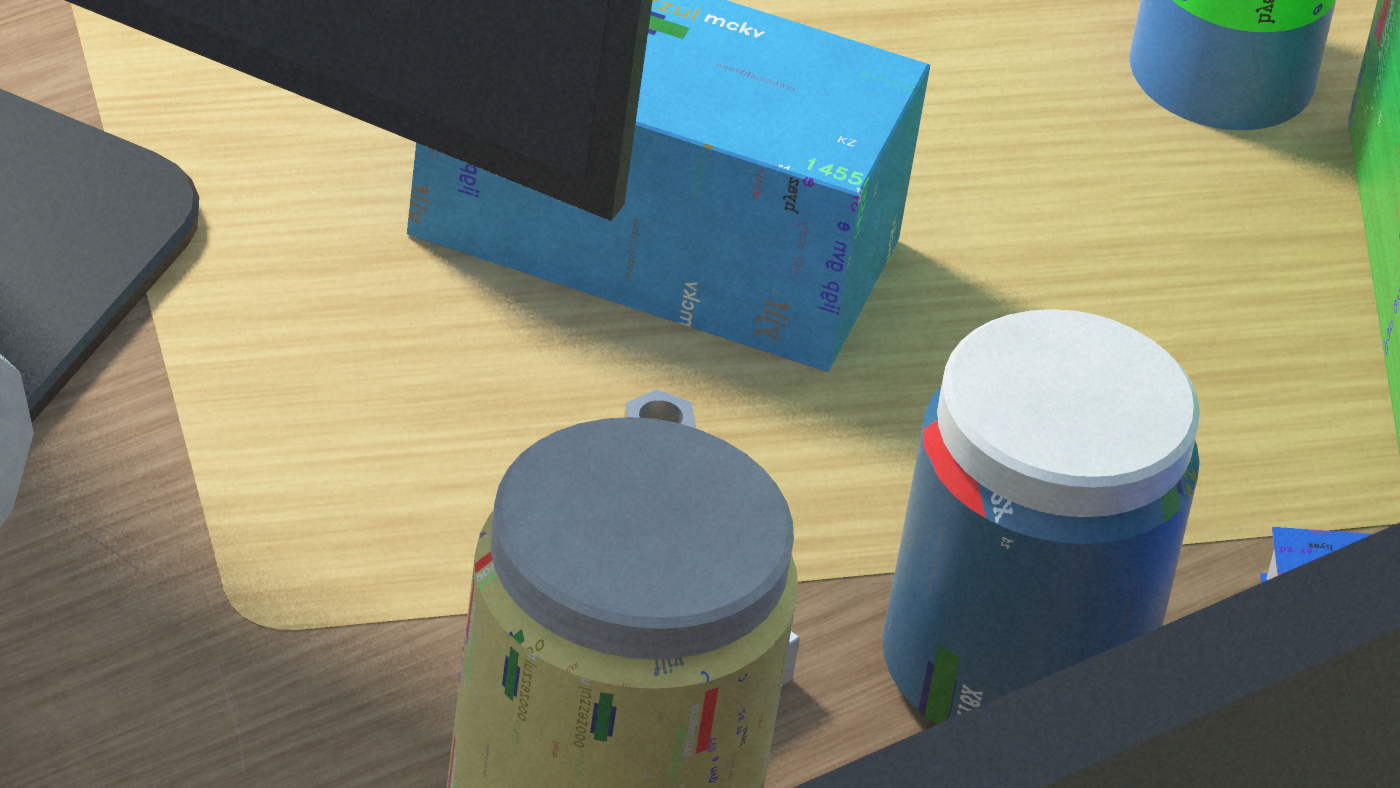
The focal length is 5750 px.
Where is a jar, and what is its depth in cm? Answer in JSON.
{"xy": [626, 615], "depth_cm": 142.9}
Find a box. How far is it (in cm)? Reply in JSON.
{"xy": [721, 185], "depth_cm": 167.0}
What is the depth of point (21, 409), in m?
1.434
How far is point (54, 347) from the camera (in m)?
1.658
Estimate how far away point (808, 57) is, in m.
1.697
